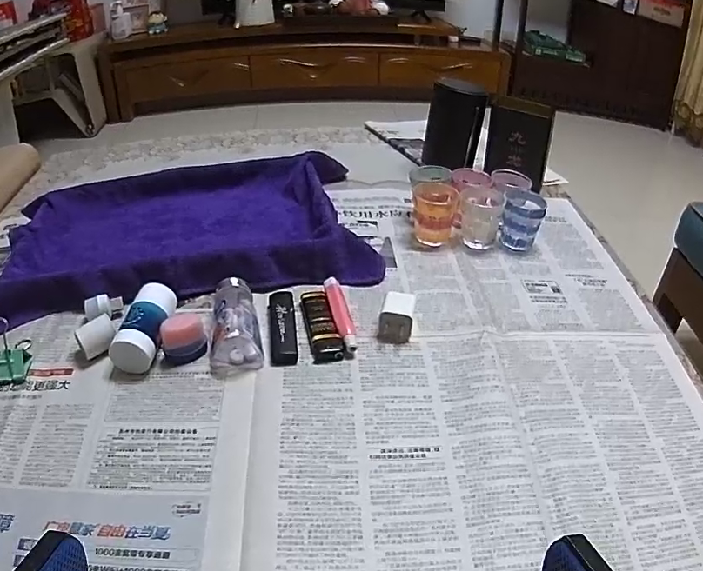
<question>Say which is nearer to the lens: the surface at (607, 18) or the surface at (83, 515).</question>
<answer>the surface at (83, 515)</answer>
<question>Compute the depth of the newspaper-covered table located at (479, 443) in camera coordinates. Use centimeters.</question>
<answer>34.7 centimetres</answer>
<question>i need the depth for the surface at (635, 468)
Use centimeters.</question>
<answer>33.2 centimetres</answer>
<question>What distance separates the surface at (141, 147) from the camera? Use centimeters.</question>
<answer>79.9 centimetres</answer>
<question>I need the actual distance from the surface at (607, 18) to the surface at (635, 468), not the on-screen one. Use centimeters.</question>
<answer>265.4 centimetres</answer>
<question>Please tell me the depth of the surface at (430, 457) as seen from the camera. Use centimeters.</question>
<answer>33.9 centimetres</answer>
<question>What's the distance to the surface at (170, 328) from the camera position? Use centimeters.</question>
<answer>38.6 centimetres</answer>
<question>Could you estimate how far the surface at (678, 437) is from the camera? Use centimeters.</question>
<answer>35.5 centimetres</answer>
